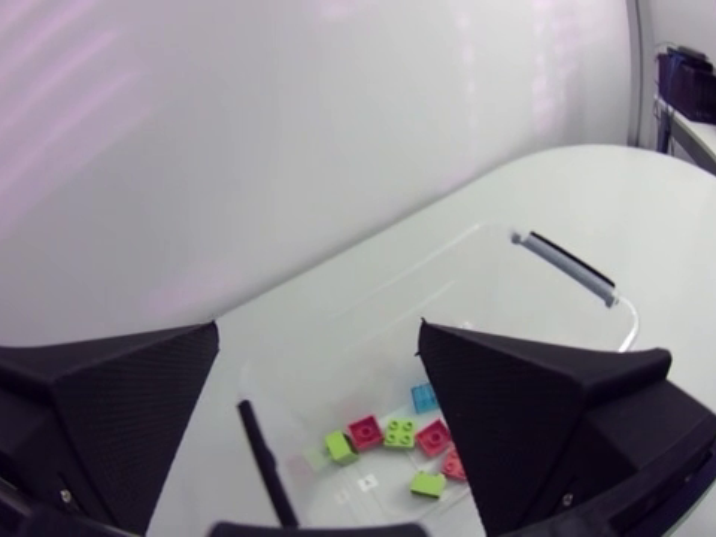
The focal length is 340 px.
(1) Say the depth of the spot at pixel (555, 32).
Solution: 60.9cm
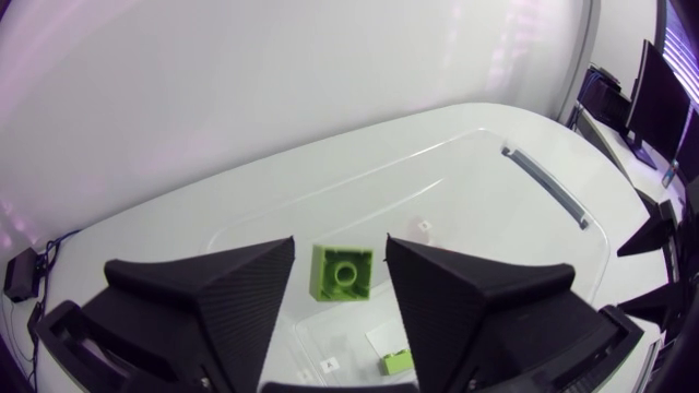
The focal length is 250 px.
(2) Say the depth of the spot at pixel (299, 189).
Solution: 40.7cm
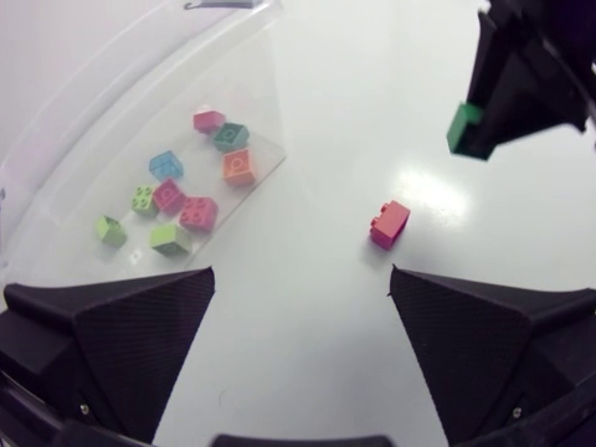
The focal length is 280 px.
(3) Say the depth of the red duplo brick seen at (389, 224).
Solution: 22.5cm
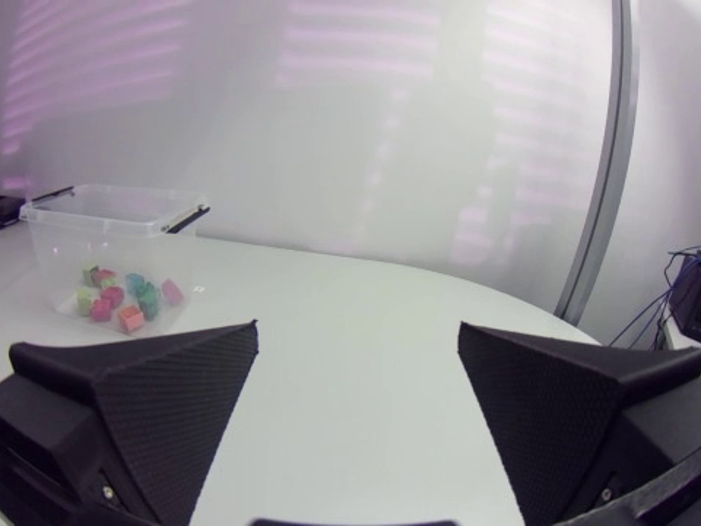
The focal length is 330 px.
(4) Say the depth of the bricks seen at (114, 297).
Solution: 36.8cm
